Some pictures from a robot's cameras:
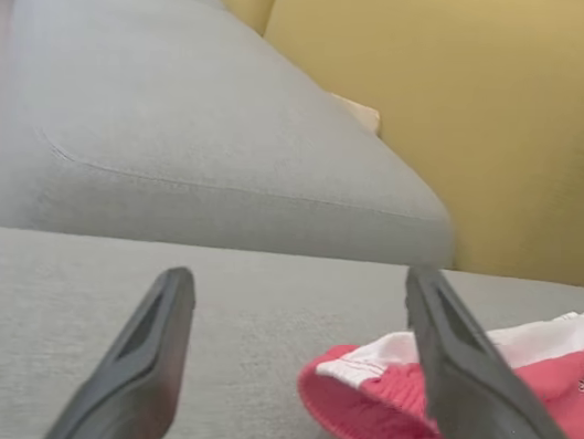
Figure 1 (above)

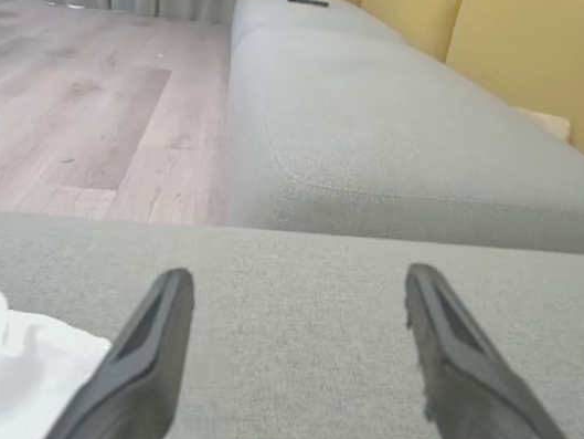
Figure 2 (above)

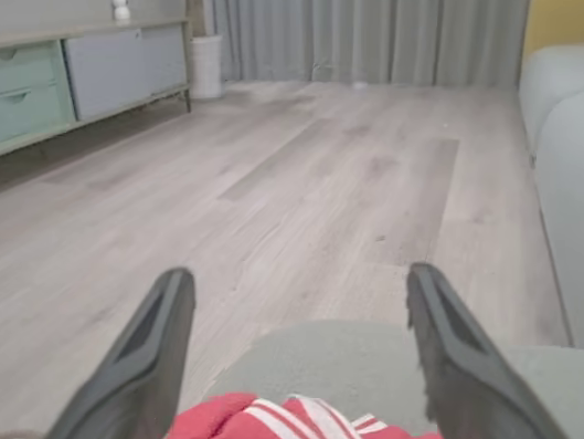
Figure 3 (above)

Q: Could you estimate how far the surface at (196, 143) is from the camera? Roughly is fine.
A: Approximately 2452 mm
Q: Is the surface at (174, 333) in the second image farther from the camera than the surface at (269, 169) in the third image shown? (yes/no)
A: No
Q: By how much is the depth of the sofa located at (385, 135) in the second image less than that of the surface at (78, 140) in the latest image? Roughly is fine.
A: 1855 mm
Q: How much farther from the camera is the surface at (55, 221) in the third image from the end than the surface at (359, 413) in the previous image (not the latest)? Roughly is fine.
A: 237 mm
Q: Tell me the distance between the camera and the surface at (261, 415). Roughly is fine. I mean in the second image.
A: Approximately 250 mm
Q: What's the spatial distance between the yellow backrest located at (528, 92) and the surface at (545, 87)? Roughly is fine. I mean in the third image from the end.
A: Approximately 25 mm
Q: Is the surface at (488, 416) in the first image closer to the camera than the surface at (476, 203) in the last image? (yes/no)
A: Yes
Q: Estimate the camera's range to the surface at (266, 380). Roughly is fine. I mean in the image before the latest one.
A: Approximately 270 mm
